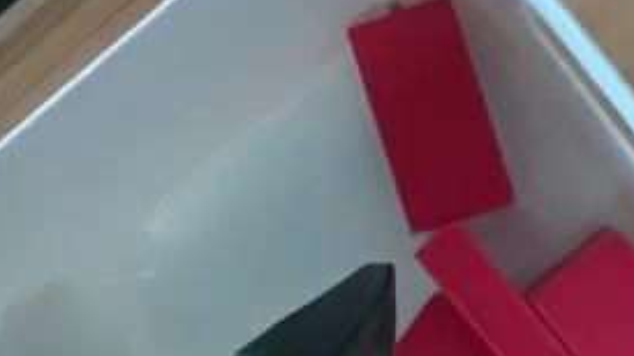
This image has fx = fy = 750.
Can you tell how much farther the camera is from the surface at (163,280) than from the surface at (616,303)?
6.4 centimeters
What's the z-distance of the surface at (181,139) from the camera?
22.6 centimeters
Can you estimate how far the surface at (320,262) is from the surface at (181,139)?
5.4 centimeters
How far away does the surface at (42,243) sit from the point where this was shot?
22.9 centimeters
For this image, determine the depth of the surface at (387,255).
22.6 centimeters
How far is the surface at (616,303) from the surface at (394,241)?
7.0 centimeters
